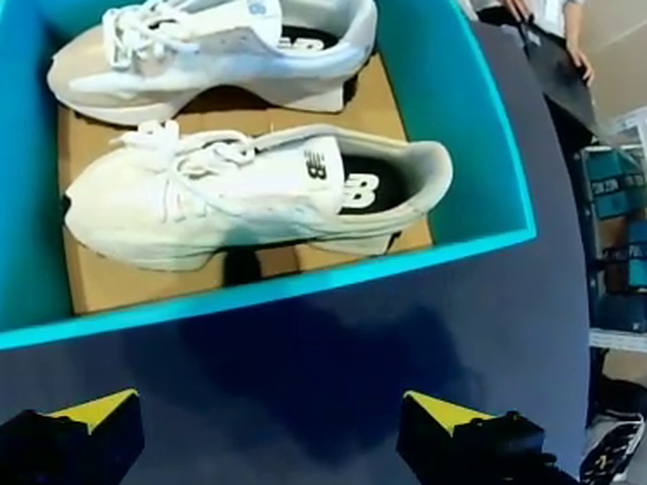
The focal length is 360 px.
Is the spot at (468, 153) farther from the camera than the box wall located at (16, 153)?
Yes
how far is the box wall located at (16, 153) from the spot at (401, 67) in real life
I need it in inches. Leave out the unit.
14.5
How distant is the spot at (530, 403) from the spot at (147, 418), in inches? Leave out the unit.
18.6
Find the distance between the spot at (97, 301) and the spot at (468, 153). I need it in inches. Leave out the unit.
13.6
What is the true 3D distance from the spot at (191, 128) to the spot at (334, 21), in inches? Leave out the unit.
6.5
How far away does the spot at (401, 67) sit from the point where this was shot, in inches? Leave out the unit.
13.9
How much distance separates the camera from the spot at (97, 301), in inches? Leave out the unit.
10.4
